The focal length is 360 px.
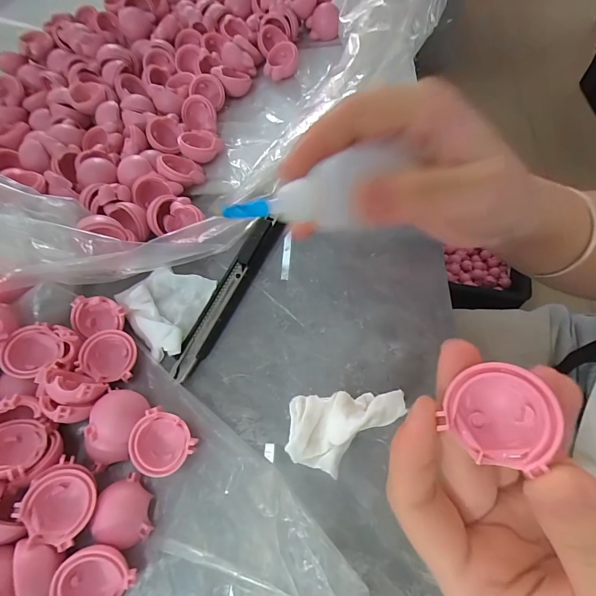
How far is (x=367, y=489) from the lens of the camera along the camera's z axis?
0.173 m

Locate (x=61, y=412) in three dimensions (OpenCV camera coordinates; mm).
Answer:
(-117, 57, 178)

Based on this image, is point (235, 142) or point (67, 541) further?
point (235, 142)

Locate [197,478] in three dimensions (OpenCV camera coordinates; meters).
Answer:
(-0.050, 0.091, 0.180)

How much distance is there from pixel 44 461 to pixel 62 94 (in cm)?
29.2

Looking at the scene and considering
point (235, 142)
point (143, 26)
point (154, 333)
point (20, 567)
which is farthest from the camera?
point (143, 26)

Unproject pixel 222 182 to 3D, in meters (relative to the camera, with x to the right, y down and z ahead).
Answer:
(-0.057, -0.088, 0.272)

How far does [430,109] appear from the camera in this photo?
156 mm

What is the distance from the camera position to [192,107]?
295 millimetres

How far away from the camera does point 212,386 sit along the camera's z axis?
0.668 feet

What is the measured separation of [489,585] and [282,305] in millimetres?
156

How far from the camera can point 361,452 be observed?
7.10 inches

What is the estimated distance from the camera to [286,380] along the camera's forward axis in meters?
0.201

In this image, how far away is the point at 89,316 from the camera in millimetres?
218

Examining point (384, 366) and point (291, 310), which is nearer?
point (384, 366)

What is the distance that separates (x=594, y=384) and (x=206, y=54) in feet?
1.416

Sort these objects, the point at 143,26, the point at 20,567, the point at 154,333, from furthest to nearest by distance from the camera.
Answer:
the point at 143,26, the point at 154,333, the point at 20,567

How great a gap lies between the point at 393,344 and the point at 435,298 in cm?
4.1

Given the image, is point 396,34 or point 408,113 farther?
point 396,34

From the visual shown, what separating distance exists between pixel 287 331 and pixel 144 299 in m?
0.090

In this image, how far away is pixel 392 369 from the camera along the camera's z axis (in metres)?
0.198

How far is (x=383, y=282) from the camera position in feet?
0.735

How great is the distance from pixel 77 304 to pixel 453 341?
20.4 cm
